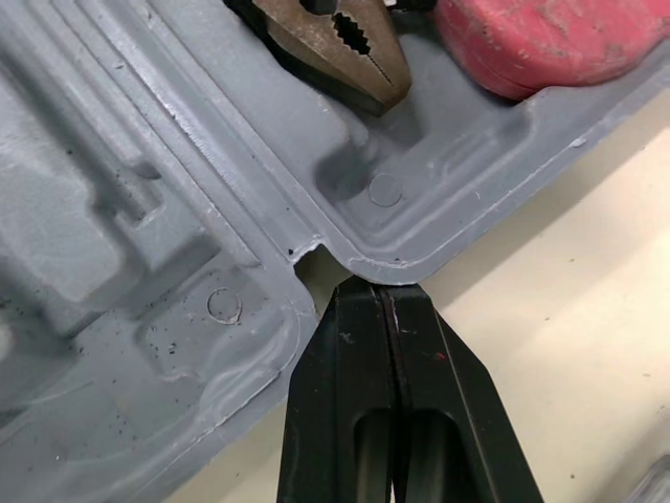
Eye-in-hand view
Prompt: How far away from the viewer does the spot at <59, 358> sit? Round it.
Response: 9 cm

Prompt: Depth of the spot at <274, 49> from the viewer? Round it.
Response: 9 cm

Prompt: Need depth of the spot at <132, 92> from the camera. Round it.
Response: 9 cm

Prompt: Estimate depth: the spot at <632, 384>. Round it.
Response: 10 cm

